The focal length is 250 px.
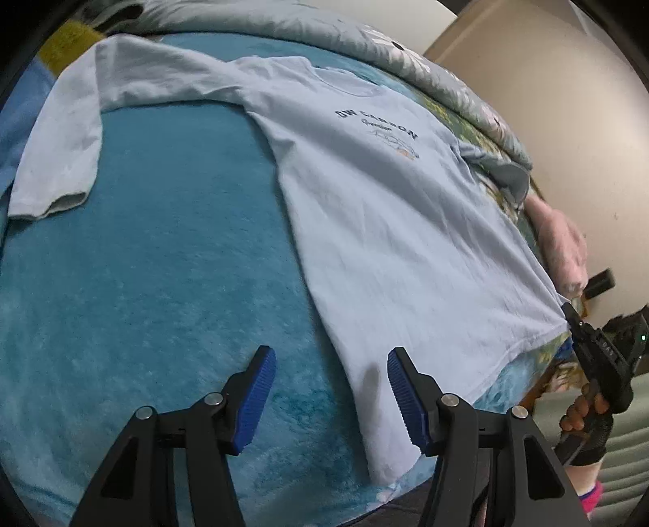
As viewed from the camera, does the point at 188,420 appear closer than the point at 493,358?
Yes

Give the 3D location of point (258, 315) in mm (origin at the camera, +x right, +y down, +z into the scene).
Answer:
(-37, 16, 127)

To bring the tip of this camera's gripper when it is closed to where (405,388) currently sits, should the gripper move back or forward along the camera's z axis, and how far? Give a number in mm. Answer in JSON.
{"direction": "back", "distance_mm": 40}

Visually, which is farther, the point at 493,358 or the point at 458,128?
the point at 458,128

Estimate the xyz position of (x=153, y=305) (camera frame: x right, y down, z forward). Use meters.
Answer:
(-0.090, 0.011, 0.105)

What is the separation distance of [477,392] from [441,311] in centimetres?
7.7

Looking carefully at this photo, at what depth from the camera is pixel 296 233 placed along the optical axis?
6.01 inches

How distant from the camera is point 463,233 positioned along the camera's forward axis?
215 millimetres

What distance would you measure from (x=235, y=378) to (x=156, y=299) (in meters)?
0.064

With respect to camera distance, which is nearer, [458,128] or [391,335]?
[391,335]

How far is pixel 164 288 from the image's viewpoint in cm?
11.1

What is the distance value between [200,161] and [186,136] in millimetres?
38

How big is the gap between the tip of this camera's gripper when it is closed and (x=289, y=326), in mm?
25

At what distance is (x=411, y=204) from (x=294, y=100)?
0.152 metres

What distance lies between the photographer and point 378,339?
0.475 ft

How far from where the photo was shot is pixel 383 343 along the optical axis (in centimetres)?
14.4

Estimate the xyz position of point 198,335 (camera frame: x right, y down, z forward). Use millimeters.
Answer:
(-65, 25, 110)

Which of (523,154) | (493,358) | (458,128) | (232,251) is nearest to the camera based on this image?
(232,251)

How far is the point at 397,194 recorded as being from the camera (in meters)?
0.204

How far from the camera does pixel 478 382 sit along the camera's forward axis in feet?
0.542

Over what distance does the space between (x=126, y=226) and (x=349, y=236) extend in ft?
0.482

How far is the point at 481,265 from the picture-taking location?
0.217m

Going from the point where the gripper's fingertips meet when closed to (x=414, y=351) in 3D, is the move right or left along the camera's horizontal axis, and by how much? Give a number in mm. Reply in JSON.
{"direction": "right", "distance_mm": 55}

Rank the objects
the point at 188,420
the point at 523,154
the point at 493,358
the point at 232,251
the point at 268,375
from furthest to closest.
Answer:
the point at 523,154 → the point at 493,358 → the point at 232,251 → the point at 268,375 → the point at 188,420

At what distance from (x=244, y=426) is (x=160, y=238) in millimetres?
112

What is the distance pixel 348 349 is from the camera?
13.5 centimetres

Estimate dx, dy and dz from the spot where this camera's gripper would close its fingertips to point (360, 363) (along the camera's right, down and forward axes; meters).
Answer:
(0.018, 0.009, 0.003)
